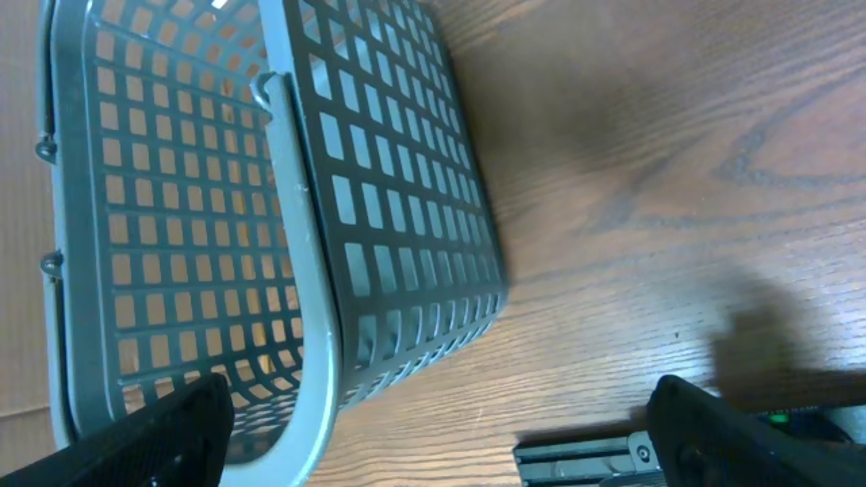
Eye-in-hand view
Relative to where the gripper currently aims, the basket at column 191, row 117 lies 22.2 cm to the left and 0.2 cm up.
